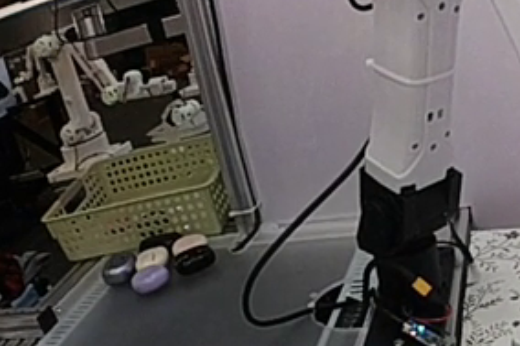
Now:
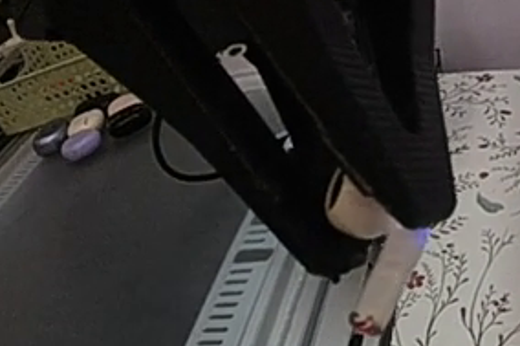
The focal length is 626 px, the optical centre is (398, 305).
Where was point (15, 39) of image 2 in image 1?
[69, 167]
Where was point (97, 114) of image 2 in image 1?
[163, 251]
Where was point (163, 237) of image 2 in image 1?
out of view
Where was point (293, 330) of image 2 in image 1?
out of view
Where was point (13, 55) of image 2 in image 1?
[75, 186]
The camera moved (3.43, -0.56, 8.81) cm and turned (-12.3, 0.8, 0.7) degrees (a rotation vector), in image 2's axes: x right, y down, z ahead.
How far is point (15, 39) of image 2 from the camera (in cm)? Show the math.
In image 1: (69, 167)
Lens distortion: too large to triangulate
Depth ≈ 101.7 cm
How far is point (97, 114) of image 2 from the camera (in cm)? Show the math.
In image 1: (163, 251)
Lens distortion: too large to triangulate
Depth ≈ 65.9 cm
